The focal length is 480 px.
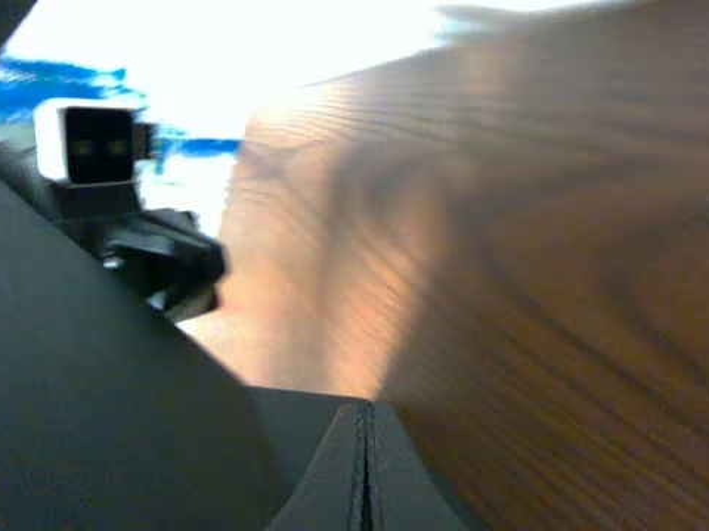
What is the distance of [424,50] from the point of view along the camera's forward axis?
0.335 m

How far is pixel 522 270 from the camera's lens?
214mm

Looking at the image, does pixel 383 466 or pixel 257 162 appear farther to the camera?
pixel 257 162

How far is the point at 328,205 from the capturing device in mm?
435

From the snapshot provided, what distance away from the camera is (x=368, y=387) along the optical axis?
12.30 inches

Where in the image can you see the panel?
(25,370)

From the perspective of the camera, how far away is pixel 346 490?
65 millimetres

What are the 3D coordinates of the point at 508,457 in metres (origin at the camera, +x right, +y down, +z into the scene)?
(0.065, 0.081, 0.200)

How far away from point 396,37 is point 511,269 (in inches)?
9.74

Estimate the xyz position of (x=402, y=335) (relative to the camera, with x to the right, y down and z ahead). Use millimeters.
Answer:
(29, 42, 289)

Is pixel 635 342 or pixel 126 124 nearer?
pixel 635 342

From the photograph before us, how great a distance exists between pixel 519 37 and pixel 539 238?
112 mm

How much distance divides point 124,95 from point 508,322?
846mm

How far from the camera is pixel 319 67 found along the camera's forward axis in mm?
541

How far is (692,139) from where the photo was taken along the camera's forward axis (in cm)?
15.7

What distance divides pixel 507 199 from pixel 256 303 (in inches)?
16.01

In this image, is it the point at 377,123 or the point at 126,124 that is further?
the point at 377,123

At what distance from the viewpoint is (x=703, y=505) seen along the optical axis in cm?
13.5
